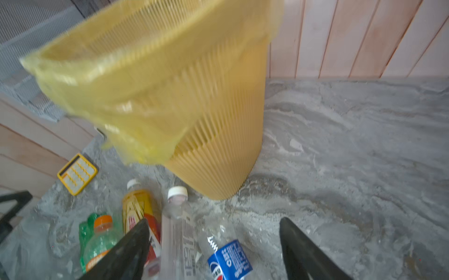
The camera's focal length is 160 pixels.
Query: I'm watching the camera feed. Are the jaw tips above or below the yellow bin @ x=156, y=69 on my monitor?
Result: Below.
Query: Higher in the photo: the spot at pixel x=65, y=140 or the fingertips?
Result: The spot at pixel x=65, y=140.
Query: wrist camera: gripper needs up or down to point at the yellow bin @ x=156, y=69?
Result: Up.
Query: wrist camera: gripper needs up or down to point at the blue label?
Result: Down.
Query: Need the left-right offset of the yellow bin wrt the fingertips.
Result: 3.1 cm left.
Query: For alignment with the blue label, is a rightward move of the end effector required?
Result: Yes.
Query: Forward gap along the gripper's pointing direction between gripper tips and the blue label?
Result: Approximately 5.8 cm.
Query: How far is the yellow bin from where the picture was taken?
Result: Approximately 9.0 cm.
